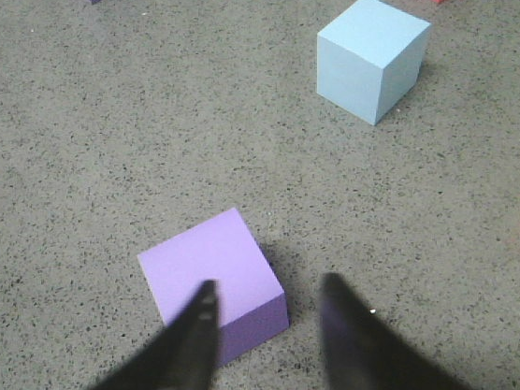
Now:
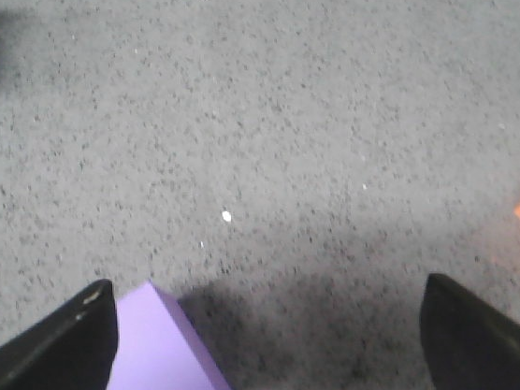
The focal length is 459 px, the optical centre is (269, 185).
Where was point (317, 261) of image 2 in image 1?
[361, 231]
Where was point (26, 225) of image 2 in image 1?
[138, 192]
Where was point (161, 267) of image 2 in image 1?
hidden
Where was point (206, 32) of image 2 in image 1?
[282, 66]
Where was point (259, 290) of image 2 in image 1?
[312, 249]
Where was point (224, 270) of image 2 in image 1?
[286, 233]
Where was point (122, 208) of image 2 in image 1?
[209, 184]
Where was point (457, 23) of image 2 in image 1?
[487, 64]
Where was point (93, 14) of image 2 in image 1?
[198, 53]
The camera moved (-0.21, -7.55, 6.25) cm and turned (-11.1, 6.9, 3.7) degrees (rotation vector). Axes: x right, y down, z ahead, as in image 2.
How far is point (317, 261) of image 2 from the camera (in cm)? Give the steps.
Match in image 1: (361, 231)
Lens distortion: small
With the camera's turn undone = (361, 231) rotated by (11.1, -6.9, -3.7) degrees = (304, 138)
Shift in y = 138 - 261 = -123 px
Pixels from centre = 138 - 185 = -47 px
Depth = (focal length * move down - pixels from centre * move ahead) / shift = (459 * (-7.55) - (-47) * 6.25) / (-123) = (-3465.45 - (-293.75)) / (-123) = -3171.7 / (-123) = 25.8 cm
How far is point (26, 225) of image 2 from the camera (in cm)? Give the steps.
Match in image 1: (138, 192)
Lens distortion: small
With the camera's turn undone = (138, 192) rotated by (11.1, -6.9, -3.7) degrees = (71, 111)
Shift in y = 111 - 225 = -114 px
Pixels from centre = 111 - 185 = -74 px
Depth = (focal length * move down - pixels from centre * move ahead) / shift = (459 * (-7.55) - (-74) * 6.25) / (-114) = (-3465.45 - (-462.5)) / (-114) = -3002.95 / (-114) = 26.3 cm
